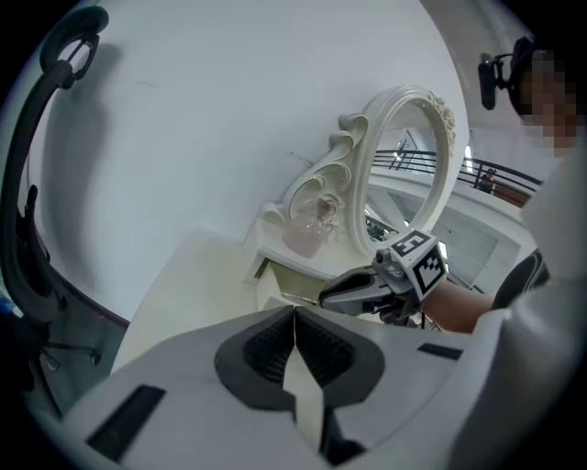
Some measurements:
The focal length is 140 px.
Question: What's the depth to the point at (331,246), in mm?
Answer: Around 386 mm.

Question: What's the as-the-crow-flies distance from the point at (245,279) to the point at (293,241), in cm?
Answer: Around 11.0 cm.

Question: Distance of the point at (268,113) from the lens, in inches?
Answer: Somewhere near 9.4 in.

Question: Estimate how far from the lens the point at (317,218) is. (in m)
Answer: Estimated at 0.249 m.

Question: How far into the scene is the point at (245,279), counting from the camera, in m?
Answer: Its depth is about 0.238 m.

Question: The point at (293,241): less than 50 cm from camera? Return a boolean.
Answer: True

